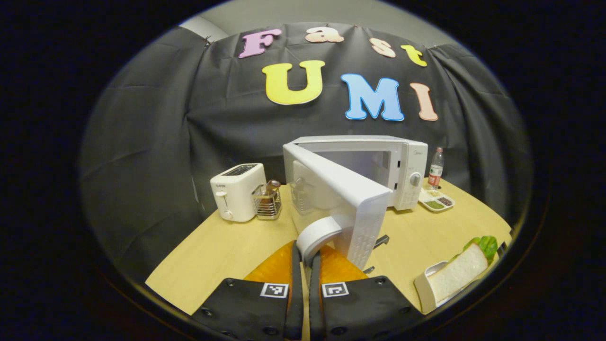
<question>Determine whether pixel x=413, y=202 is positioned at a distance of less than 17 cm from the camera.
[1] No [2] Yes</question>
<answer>[1] No</answer>
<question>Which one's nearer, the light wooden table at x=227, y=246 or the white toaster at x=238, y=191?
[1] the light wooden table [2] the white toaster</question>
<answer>[1] the light wooden table</answer>
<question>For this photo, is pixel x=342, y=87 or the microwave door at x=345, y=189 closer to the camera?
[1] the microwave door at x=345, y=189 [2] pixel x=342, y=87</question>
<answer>[1] the microwave door at x=345, y=189</answer>
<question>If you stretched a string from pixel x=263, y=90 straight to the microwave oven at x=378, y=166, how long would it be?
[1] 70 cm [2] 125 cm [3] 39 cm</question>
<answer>[1] 70 cm</answer>
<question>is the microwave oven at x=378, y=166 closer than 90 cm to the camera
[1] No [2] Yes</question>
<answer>[2] Yes</answer>
